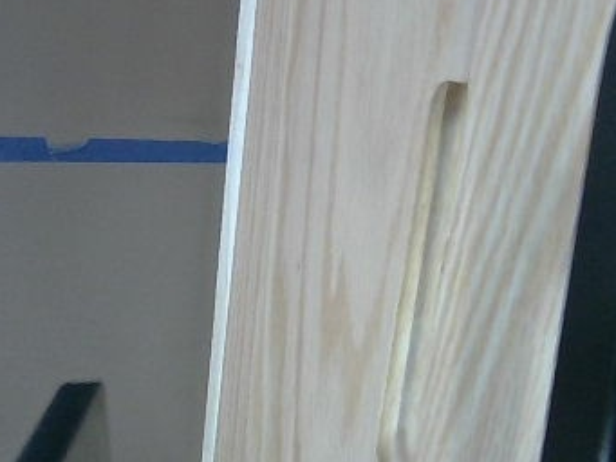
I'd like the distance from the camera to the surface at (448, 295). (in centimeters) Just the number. 22
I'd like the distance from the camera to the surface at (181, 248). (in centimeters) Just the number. 38
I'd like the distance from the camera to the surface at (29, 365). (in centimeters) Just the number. 36
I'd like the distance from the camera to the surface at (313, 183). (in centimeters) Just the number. 30
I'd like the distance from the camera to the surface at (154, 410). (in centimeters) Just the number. 39
